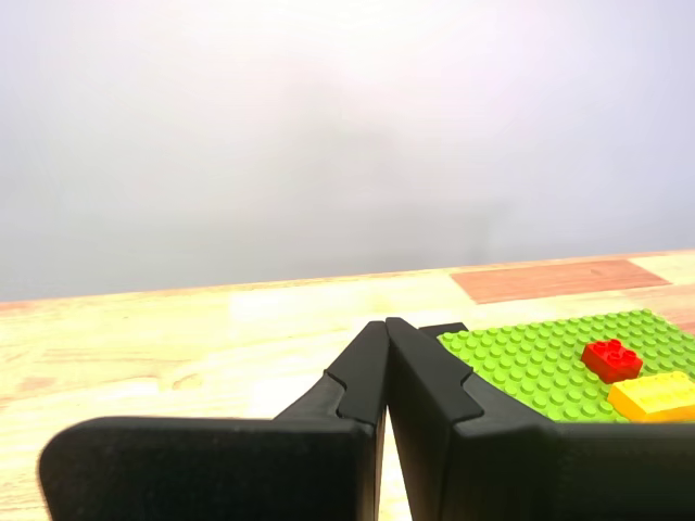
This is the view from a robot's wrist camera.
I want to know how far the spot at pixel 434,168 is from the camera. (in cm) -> 105.0 cm
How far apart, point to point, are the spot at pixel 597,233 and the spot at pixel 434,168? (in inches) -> 22.9 in
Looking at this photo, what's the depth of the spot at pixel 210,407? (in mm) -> 317 mm
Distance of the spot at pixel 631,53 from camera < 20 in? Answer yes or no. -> no
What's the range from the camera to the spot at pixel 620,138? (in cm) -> 113.3 cm
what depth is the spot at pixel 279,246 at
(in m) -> 1.039 m
